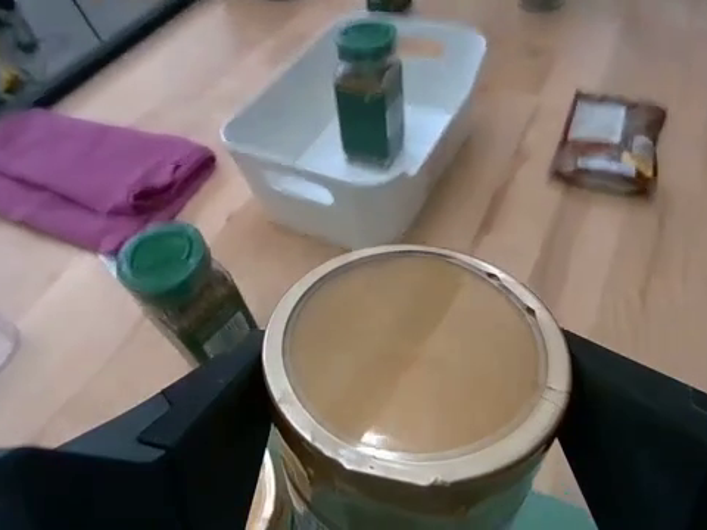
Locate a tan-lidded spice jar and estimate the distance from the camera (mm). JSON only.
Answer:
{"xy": [414, 373], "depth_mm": 91}

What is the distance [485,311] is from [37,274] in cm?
39.7

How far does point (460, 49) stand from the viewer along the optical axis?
392 mm

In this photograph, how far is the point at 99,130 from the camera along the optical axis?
47.4cm

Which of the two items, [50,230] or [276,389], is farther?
[50,230]

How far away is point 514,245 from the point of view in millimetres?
352

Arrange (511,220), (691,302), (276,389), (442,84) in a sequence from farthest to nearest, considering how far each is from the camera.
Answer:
(442,84), (511,220), (691,302), (276,389)

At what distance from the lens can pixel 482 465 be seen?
74mm

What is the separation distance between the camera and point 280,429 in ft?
0.284

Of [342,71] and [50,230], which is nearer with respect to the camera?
[342,71]

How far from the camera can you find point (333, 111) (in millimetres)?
454

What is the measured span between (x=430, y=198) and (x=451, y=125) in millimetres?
60

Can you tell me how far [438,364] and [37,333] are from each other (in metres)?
0.355

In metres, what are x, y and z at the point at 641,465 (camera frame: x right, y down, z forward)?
(0.041, 0.029, 0.067)

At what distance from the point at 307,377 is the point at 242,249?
0.987 ft

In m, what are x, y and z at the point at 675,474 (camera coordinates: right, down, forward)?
(0.042, 0.027, 0.061)

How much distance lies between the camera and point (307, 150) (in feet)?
1.427

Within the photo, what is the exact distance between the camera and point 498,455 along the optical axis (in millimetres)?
76
